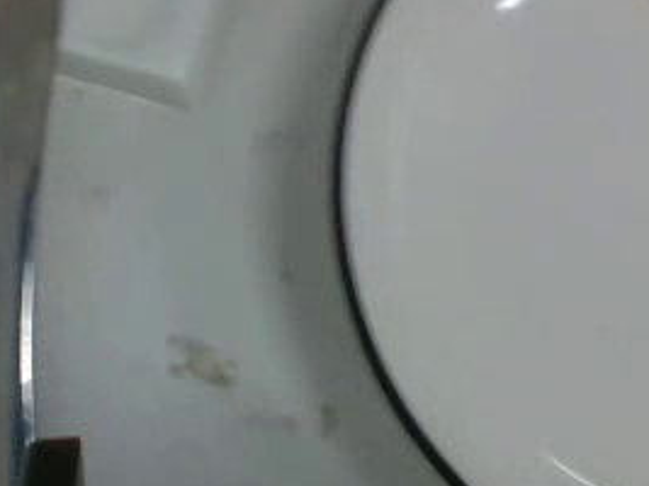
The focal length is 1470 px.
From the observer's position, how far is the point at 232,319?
336 mm

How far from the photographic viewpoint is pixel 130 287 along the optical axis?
13.27 inches

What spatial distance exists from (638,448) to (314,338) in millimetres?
73

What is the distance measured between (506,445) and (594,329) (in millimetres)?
34

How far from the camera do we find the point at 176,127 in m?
0.346

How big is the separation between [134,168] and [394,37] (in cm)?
7.0

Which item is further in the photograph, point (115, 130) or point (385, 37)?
point (115, 130)

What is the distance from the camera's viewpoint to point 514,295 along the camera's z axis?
330 mm

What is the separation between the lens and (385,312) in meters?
0.312

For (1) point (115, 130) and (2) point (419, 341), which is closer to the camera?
(2) point (419, 341)

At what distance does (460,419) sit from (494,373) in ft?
0.053

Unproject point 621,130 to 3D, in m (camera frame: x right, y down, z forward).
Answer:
(0.065, -0.025, 0.339)

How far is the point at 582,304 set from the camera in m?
0.331

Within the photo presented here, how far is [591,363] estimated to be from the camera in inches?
12.94

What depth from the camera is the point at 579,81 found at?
33.9 cm

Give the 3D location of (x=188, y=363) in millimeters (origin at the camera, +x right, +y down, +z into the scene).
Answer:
(-31, 27, 333)

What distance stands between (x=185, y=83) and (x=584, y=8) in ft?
0.296

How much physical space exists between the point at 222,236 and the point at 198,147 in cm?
2.3

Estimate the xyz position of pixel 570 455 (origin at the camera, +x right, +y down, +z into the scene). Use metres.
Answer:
(0.052, 0.046, 0.321)

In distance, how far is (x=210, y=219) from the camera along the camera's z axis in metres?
0.341
